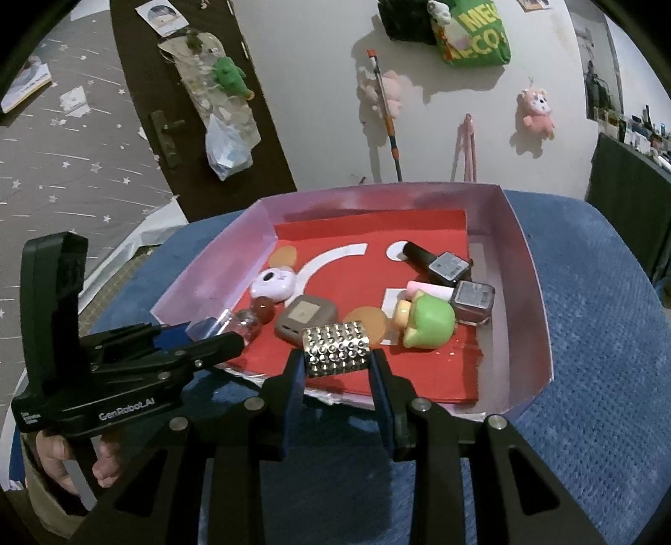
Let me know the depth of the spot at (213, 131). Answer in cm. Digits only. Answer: 84.5
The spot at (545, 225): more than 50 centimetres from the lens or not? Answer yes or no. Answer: no
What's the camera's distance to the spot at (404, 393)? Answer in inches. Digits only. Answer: 3.3
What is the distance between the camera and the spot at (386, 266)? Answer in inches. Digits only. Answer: 10.6
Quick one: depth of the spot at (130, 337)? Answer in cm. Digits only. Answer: 14.8
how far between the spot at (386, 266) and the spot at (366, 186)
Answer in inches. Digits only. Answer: 3.8
